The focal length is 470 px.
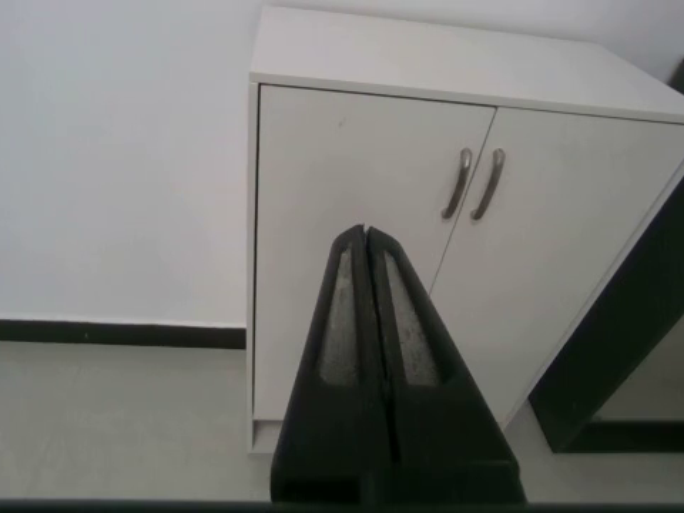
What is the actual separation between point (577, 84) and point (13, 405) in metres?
1.314

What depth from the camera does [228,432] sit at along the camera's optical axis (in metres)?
1.102

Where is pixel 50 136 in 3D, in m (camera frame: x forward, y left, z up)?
(0.851, 0.548, 0.226)

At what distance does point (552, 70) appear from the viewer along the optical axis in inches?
25.72

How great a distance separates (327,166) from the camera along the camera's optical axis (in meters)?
0.578

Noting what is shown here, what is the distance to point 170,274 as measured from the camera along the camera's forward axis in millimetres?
1087

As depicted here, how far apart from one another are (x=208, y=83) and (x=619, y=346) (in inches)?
37.94

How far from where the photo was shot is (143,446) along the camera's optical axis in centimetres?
104.6

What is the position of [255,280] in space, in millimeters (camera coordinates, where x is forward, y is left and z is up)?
(690, 130, -35)

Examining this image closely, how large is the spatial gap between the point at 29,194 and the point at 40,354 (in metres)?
0.476

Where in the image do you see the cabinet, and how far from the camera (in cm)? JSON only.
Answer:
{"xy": [351, 157], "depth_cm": 57.5}

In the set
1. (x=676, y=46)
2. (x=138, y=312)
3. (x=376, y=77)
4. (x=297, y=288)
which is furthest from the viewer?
(x=138, y=312)

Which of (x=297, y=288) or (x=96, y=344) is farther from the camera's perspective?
(x=96, y=344)

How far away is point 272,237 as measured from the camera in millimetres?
643

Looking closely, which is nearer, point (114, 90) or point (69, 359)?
point (114, 90)

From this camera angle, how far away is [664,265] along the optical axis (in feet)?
2.868

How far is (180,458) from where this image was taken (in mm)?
1041

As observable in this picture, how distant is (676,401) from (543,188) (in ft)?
2.588
